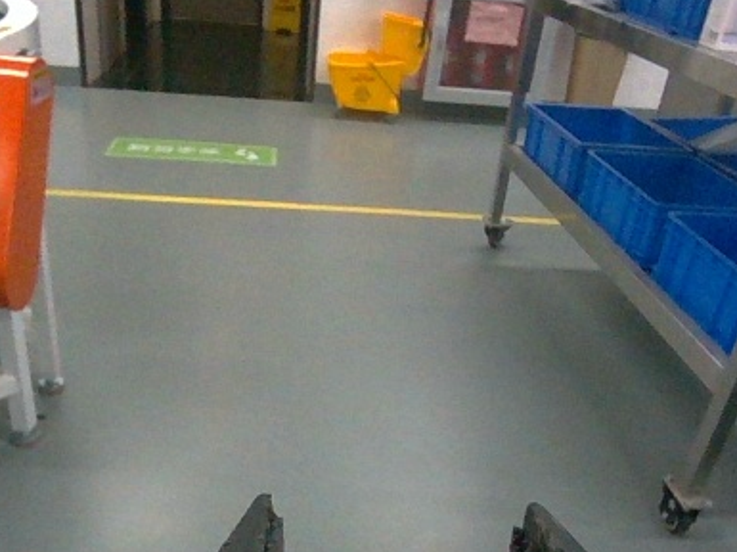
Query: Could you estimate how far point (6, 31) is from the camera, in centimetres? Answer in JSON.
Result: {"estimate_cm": 144.1}
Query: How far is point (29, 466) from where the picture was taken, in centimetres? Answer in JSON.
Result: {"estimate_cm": 157.5}
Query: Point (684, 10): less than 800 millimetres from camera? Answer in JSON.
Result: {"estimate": false}
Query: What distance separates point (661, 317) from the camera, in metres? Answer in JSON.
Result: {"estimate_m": 1.730}
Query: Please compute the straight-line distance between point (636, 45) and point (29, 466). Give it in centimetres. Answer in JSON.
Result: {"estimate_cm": 170.1}
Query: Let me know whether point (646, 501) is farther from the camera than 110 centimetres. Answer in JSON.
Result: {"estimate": true}
